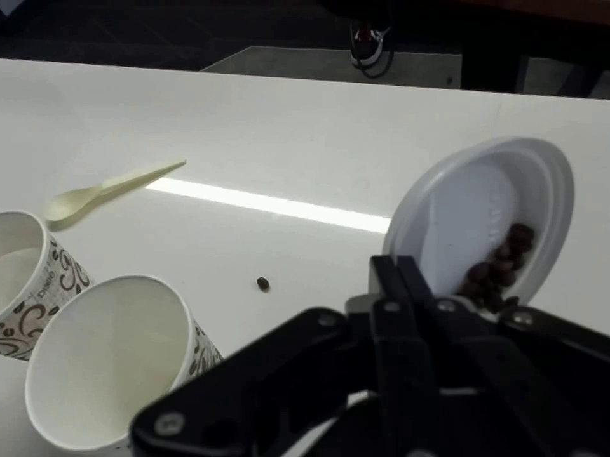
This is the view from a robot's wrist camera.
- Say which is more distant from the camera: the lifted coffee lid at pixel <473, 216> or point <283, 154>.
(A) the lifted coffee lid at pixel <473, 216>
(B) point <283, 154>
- B
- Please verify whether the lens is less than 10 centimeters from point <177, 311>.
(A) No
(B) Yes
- A
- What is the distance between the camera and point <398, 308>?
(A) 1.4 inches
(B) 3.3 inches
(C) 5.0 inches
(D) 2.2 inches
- C
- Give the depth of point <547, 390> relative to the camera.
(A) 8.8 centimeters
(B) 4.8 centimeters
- A
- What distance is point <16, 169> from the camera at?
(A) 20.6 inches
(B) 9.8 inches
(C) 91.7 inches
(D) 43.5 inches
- A
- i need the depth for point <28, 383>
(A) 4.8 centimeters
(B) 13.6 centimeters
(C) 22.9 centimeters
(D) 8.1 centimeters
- C
